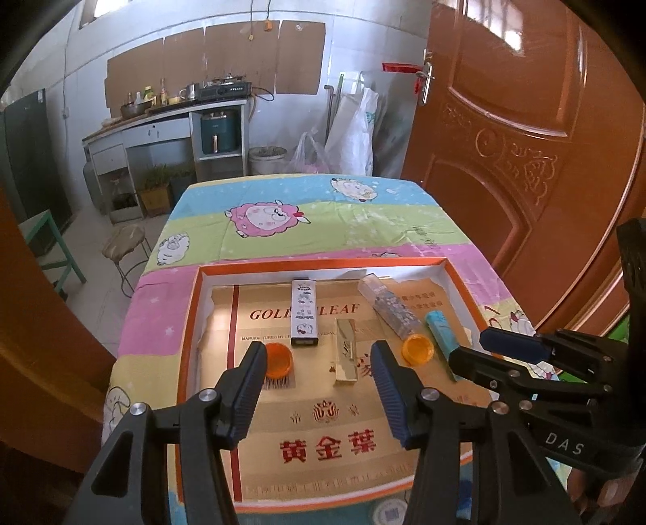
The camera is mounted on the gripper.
Input: Tell me which of the tall white printed carton at column 305, row 313 and the glossy gold rectangular box at column 346, row 351 is more distant from the lens.
Output: The tall white printed carton
Input: How far is the tall white printed carton at column 305, row 313 away from the pale blue flat box at column 444, row 335? A rough figure will do.
Output: 14 centimetres
Input: What's the z-distance of the pale blue flat box at column 444, row 335 from the camera? A rough figure will do.
Output: 23 centimetres
Input: quick q: the pastel cartoon-sheep cloth at column 323, row 218 under 70 centimetres from the cam?
Output: Yes
Input: whether point column 496, row 228 is farther from the viewer than the shallow orange-rimmed cardboard tray at column 190, row 323
Output: Yes
Input: What's the camera depth reading for point column 311, row 219? A rough figure will do.
Output: 38 centimetres
Input: Tell me: point column 282, row 449 or point column 371, row 109, which is nearer the camera?
Output: Point column 282, row 449
Input: am i right that point column 132, row 396 is further from camera than point column 452, row 331
Output: No
